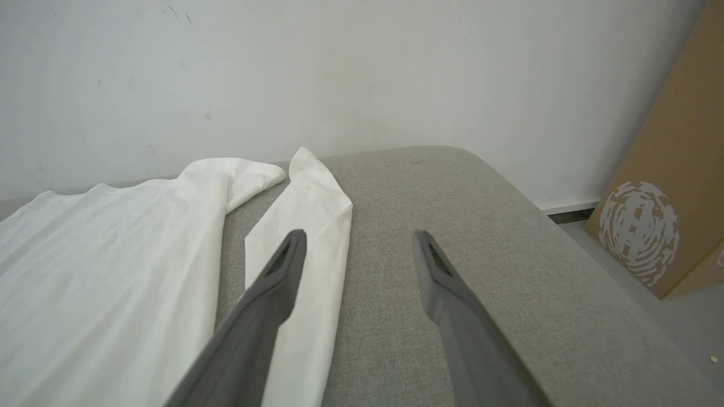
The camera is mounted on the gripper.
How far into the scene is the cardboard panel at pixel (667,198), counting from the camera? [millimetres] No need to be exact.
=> 530 mm
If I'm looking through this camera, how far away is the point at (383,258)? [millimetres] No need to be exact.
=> 247 mm
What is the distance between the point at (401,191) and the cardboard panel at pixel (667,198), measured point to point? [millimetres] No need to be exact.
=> 604 mm
